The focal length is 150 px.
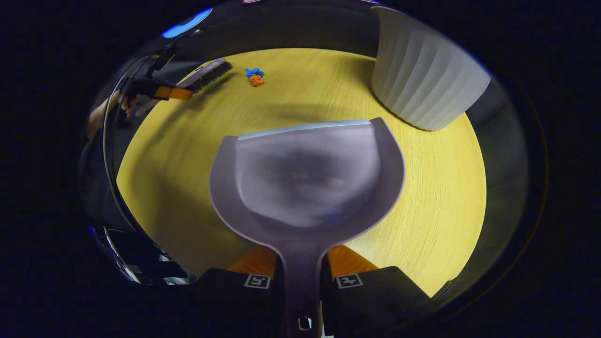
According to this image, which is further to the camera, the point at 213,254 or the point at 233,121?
the point at 233,121

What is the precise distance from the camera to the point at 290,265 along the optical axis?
9.2cm

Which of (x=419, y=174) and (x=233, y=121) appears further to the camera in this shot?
(x=233, y=121)

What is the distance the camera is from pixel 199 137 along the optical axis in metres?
0.236

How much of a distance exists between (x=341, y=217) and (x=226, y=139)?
0.569 ft

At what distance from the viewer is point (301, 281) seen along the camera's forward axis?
0.262 feet

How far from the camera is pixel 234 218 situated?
13.5cm

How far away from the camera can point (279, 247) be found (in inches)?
4.39

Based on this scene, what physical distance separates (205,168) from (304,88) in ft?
0.794

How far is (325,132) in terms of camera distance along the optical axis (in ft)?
0.554

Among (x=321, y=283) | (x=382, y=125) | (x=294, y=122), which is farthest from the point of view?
(x=294, y=122)

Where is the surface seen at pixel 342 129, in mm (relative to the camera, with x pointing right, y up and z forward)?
(48, 58, 165)

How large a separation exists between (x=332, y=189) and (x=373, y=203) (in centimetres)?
4.7

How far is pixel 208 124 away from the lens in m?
0.244

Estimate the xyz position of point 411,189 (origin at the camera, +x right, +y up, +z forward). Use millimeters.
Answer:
(152, -26, 167)

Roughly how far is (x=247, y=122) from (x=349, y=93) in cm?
19.4

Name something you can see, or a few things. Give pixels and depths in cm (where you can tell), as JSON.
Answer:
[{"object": "broom", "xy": [207, 76]}, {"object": "trash", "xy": [255, 77], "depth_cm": 25.4}, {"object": "lilac dustpan", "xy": [307, 176], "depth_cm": 16.7}, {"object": "desktop", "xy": [422, 202], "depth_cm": 15.8}, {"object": "white ribbed garbage bin", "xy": [422, 75]}]

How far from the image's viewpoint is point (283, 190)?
166mm
